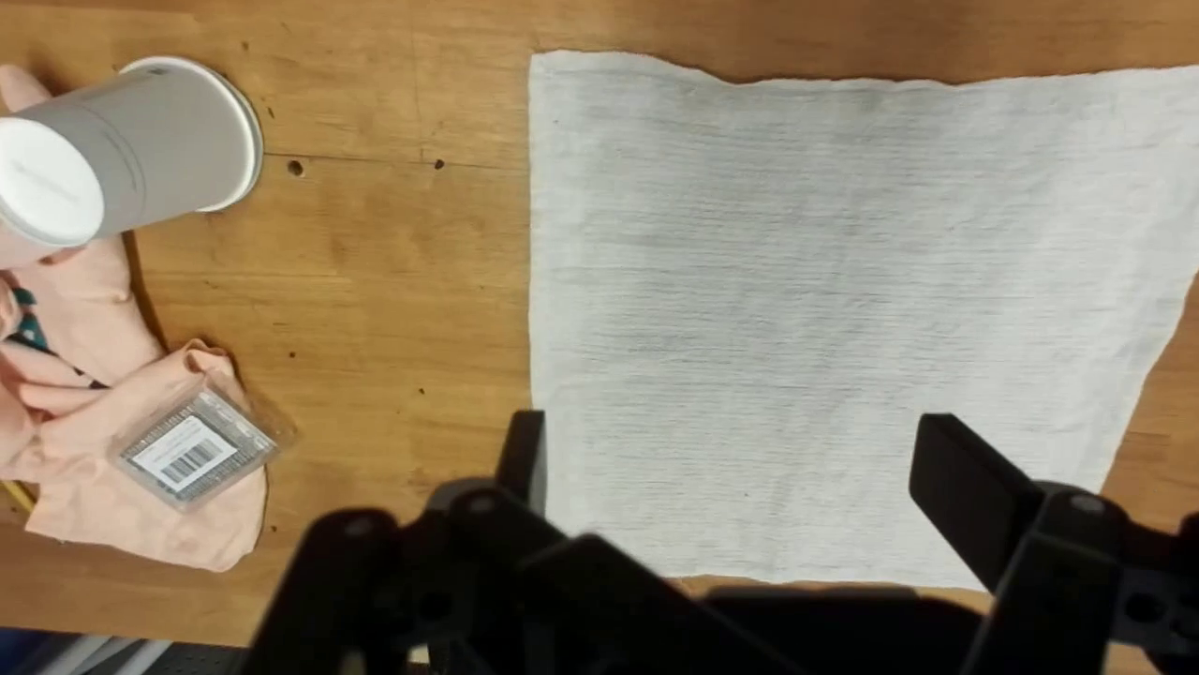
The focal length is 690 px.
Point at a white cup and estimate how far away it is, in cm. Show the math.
Position in the image: (131, 153)
Endpoints: (105, 82), (142, 224)
Apparent span = √((142 − 105)² + (224 − 82)²) = 147 px
Physical span ≈ 7.3 cm
Distance from the camera = focal length × physical span / apparent span = 690 × 7.3 / 147 = 34.3 cm
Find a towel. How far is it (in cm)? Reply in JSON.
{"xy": [843, 256], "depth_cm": 42.2}
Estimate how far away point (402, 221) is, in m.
0.43
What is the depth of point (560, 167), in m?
0.41
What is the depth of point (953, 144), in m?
0.39
